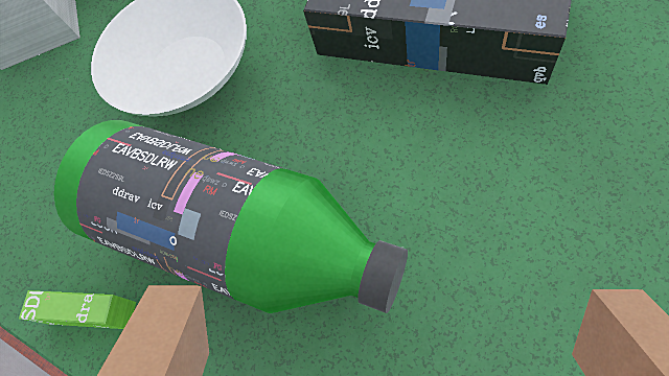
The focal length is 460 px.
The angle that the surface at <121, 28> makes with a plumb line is 31°.
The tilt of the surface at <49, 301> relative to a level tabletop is 0°.
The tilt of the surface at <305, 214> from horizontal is 37°.
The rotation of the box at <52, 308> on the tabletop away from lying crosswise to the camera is 4°.
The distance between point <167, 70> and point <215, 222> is 6.7 in.
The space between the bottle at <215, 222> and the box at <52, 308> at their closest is 0.9 in.
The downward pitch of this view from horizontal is 64°.
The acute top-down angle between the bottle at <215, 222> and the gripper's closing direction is 22°.
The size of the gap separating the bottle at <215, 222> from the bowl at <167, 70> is 0.4 in.
